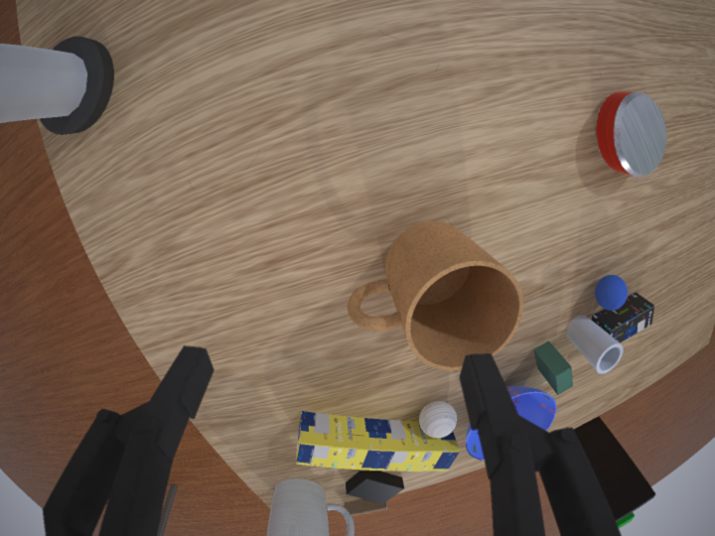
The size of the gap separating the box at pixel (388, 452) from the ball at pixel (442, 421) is 5 mm.
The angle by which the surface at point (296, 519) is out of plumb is 2 deg.
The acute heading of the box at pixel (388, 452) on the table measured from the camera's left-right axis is 13 deg.
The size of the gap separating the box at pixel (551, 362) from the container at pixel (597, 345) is 23 mm.
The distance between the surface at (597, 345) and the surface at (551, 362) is 54 mm.
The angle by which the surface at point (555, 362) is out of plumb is 0 deg.
